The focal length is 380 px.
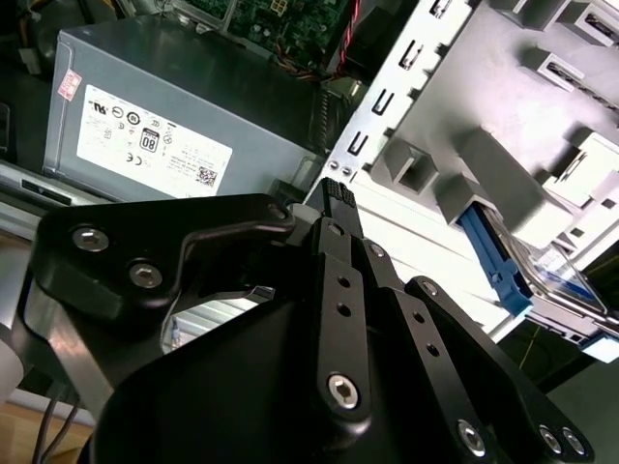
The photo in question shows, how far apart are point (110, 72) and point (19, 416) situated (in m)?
1.00

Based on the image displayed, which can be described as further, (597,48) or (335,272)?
(597,48)

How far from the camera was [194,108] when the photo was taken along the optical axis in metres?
0.19

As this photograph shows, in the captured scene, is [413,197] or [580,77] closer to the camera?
[580,77]

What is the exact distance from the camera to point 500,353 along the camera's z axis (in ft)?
0.33

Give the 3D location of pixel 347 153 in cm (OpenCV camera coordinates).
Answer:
(1.9, -3.7, 18.5)

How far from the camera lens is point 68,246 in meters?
0.07

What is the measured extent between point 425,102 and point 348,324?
0.30 metres

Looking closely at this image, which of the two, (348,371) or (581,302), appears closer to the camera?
(348,371)

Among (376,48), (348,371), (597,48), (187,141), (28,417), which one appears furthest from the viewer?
(28,417)

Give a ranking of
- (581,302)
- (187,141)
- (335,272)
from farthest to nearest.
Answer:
1. (581,302)
2. (187,141)
3. (335,272)

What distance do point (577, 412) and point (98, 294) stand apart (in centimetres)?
216.9

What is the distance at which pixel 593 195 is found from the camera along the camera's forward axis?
368mm

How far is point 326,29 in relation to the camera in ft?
0.96

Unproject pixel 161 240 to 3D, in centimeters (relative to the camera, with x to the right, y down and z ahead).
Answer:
(-3.2, 0.2, 8.2)

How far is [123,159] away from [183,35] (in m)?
0.10

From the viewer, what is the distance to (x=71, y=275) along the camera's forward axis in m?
0.07

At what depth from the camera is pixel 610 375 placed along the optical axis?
157.1 centimetres

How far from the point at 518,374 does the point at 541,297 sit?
7.42 inches

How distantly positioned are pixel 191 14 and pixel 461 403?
0.980ft

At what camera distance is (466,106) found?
33.4cm

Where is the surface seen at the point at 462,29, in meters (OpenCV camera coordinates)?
(0.123, -0.160, 0.302)

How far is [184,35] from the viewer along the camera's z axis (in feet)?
0.84
